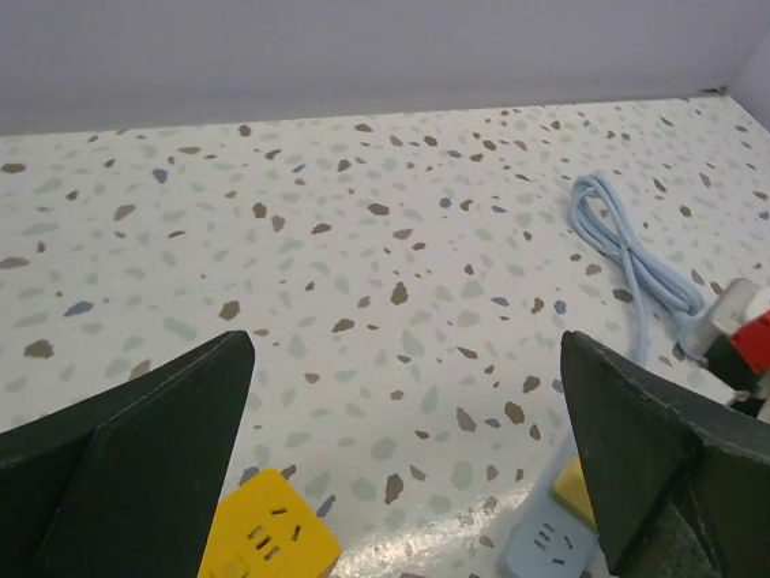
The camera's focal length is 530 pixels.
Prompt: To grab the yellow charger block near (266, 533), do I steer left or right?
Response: Left for the yellow charger block near (266, 533).

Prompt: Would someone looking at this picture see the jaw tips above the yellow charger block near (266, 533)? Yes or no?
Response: Yes.

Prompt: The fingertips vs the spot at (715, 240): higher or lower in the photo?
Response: In the photo, the fingertips appear lower than the spot at (715, 240).

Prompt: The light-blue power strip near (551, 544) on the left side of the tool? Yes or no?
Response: No.

